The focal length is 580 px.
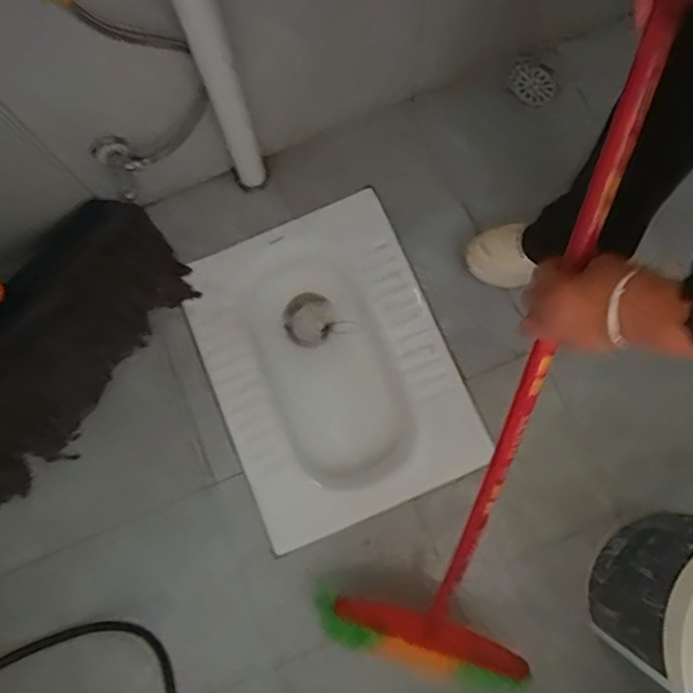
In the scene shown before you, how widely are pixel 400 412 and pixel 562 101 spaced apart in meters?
0.673

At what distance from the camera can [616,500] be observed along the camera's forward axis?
941mm

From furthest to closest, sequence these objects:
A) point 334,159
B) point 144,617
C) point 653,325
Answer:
point 334,159 → point 144,617 → point 653,325

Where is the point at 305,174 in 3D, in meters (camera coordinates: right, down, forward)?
(-0.075, -0.312, 1.053)

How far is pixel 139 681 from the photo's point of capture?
0.907 meters

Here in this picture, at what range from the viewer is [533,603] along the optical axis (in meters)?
0.925

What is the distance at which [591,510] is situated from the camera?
94.4cm

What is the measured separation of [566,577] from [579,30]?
3.149ft

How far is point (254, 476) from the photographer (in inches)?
38.43

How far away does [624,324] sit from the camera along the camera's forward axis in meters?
0.434

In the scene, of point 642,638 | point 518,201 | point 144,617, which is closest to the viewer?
point 642,638

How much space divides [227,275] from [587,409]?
2.215 feet

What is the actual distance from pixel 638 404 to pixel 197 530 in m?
0.771

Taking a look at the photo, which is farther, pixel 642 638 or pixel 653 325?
pixel 642 638

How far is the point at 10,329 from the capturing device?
1041mm

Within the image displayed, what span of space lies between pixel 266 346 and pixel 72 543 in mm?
453

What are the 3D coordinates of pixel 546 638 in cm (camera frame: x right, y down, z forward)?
(31.5, 46.0, 91.3)

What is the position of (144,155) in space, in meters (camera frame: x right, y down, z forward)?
(-0.306, -0.290, 0.880)

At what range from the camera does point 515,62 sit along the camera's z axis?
1049mm

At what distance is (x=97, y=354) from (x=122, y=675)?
509 mm

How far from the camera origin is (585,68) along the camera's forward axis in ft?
3.590

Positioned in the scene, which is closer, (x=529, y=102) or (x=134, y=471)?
(x=134, y=471)
